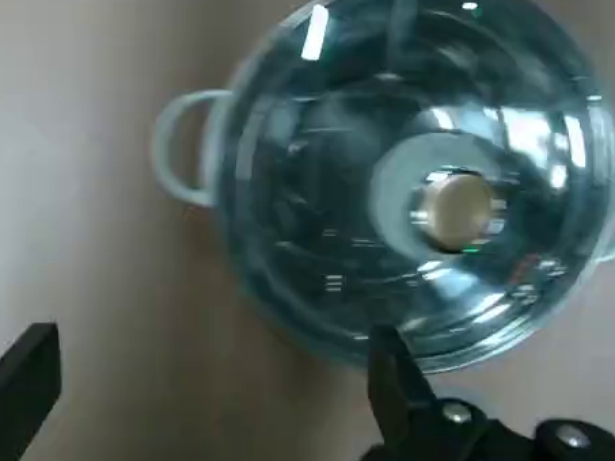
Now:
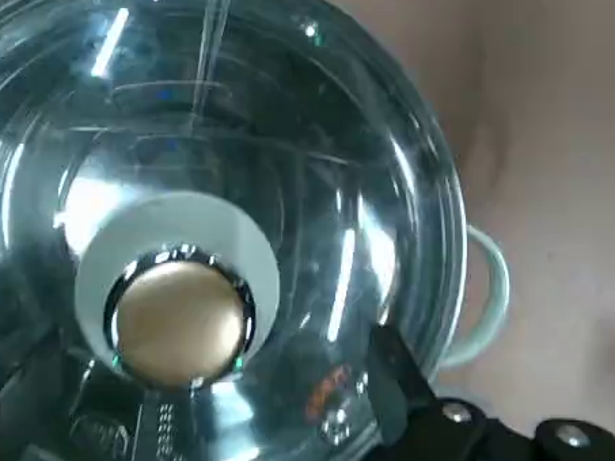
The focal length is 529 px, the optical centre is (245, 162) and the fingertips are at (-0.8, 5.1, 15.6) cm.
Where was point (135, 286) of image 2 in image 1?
[439, 192]
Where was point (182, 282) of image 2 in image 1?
[465, 184]
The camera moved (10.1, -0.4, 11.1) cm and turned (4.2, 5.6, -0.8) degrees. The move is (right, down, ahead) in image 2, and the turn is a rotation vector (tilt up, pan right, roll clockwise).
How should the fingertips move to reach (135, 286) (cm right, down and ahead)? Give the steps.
Same point in image 1: (439, 192)
Lens distortion: small
Corrected for the turn = (439, 192) rotated by (-4.2, -5.6, 0.8) degrees = (383, 232)
Parallax in x = 383 − 135 = 248 px
Pixels from centre = 383 − 245 = 138 px
Depth = (focal length × move right − pixels from centre × move ahead) / parallax = (529 × 10.1 − 138 × 11.1) / 248 = (5342.9 − 1531.8) / 248 = 3811.1 / 248 = 15.4 cm
Right of the camera = (x − centre x) × depth / focal length = (135 − 245) × 15.4 / 529 = -3.2 cm
Down from the camera = (y − centre y) × depth / focal length = (286 − 162) × 15.4 / 529 = 3.6 cm
Offset = (right, down, depth) − fingertips = (-3.2, 3.6, 15.4) − (-0.8, 5.1, 15.6) = (-2.4, -1.5, -0.2) cm
Between the fingers? maybe
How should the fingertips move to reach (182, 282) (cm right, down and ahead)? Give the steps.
Same point in image 1: (465, 184)
Lens distortion: small
Corrected for the turn = (465, 184) rotated by (-4.2, -5.6, 0.8) degrees = (407, 224)
Parallax in x = 407 − 182 = 225 px
Pixels from centre = 407 − 245 = 162 px
Depth = (focal length × move right − pixels from centre × move ahead) / parallax = (529 × 10.1 − 162 × 11.1) / 225 = (5342.9 − 1798.2) / 225 = 3544.7 / 225 = 15.8 cm
Right of the camera = (x − centre x) × depth / focal length = (182 − 245) × 15.8 / 529 = -1.9 cm
Down from the camera = (y − centre y) × depth / focal length = (282 − 162) × 15.8 / 529 = 3.6 cm
Offset = (right, down, depth) − fingertips = (-1.9, 3.6, 15.8) − (-0.8, 5.1, 15.6) = (-1.1, -1.5, 0.2) cm
Between the fingers? maybe
